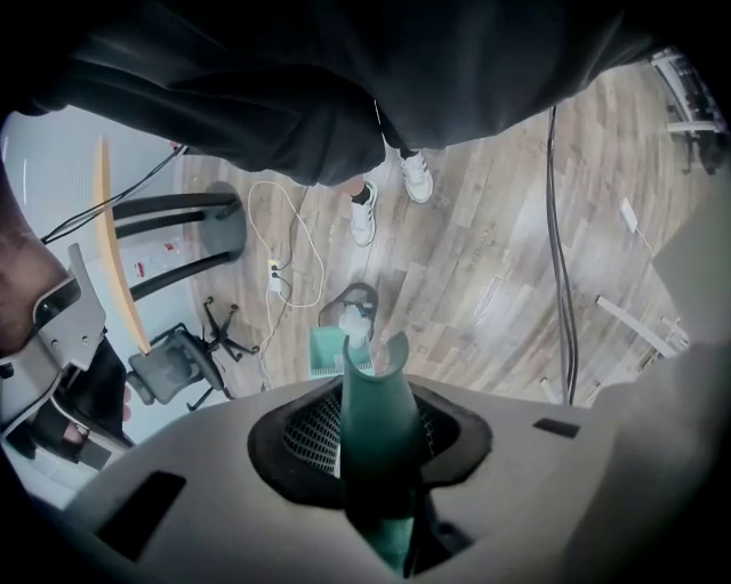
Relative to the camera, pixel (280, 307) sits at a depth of 107.7 cm.
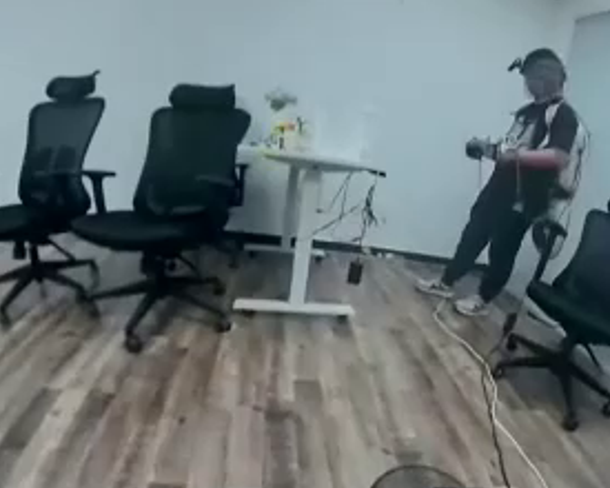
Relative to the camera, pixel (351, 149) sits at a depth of 144.8 cm.
